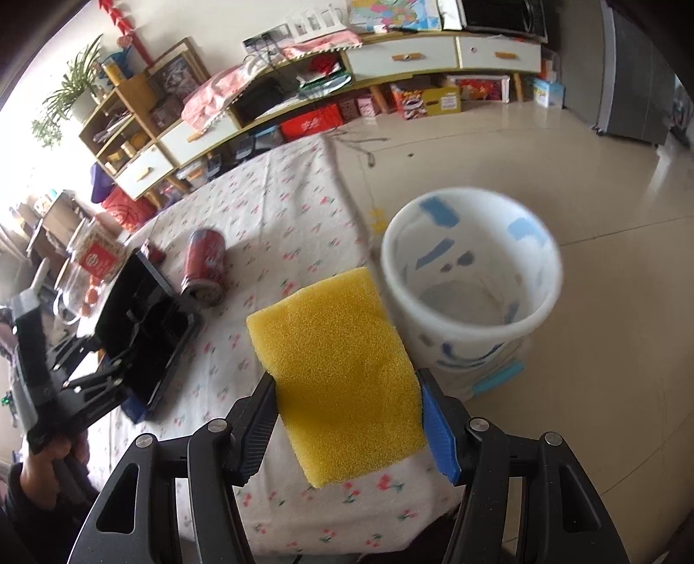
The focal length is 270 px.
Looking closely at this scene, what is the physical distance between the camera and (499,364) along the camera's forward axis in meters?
0.343

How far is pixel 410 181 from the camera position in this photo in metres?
0.744

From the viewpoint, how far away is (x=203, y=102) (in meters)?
0.771

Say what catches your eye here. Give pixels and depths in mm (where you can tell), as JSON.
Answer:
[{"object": "yellow sponge", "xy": [343, 368], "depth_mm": 107}, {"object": "tiled floor", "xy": [563, 152]}, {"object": "white bin", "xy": [473, 277], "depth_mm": 390}]

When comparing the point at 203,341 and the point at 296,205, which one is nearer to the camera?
the point at 203,341

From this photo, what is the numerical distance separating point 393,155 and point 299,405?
3.084 feet

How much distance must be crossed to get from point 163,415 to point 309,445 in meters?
0.255

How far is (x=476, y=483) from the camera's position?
50 mm

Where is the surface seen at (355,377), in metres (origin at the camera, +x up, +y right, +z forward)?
(-0.029, 0.003, 0.106)

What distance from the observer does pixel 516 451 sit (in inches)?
2.46

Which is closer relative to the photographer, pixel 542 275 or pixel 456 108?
pixel 542 275

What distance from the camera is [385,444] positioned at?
9.9 centimetres

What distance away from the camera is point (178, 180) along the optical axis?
3.615ft

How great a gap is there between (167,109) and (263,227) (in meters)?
1.259

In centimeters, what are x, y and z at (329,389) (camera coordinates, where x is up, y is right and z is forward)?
(-3.4, -0.8, 10.4)

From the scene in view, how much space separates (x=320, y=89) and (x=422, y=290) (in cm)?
97.0

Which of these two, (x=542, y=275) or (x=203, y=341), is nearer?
(x=542, y=275)

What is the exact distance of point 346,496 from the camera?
0.533 feet
